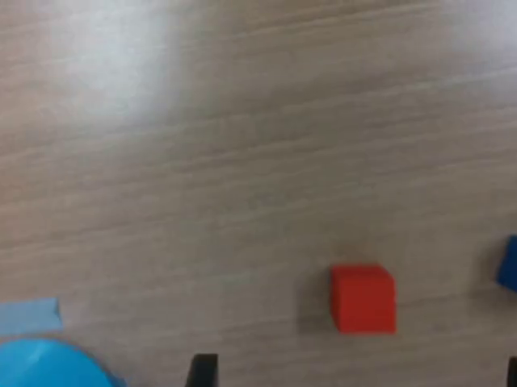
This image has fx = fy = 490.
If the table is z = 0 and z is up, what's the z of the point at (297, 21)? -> 0.000 metres
